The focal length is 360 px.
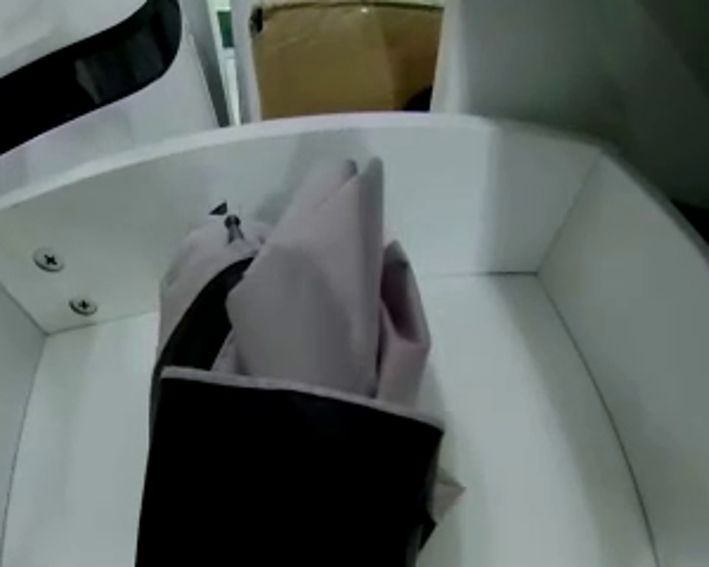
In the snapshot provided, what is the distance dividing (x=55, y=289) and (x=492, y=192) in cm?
21.2

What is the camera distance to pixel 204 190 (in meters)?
0.138

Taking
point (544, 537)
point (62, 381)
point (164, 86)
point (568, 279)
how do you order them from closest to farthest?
point (544, 537), point (62, 381), point (568, 279), point (164, 86)

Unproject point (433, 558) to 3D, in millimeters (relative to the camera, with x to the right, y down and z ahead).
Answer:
(35, 96, 105)

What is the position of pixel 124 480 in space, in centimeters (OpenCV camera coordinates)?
(-9.2, 7.5, 10.7)

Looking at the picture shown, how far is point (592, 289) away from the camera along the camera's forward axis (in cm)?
16.9

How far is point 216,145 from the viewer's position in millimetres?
128

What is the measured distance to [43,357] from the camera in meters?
0.145

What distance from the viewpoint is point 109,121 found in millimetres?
407

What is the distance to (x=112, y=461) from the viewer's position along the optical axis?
11.1 cm

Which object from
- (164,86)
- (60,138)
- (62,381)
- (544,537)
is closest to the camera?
(544,537)

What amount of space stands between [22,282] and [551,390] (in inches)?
10.23

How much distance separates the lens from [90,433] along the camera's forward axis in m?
0.119

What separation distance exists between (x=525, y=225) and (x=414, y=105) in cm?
14.4

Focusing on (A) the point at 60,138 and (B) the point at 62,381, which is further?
(A) the point at 60,138

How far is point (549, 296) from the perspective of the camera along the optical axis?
197 millimetres

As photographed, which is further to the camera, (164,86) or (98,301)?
(164,86)

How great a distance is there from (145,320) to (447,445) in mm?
157

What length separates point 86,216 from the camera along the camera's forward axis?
125mm

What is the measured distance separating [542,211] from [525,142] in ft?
0.131

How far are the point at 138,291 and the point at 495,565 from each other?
19.8 centimetres

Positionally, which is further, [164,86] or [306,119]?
[164,86]

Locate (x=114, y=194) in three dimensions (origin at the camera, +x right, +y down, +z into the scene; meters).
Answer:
(-0.090, -0.041, 0.125)
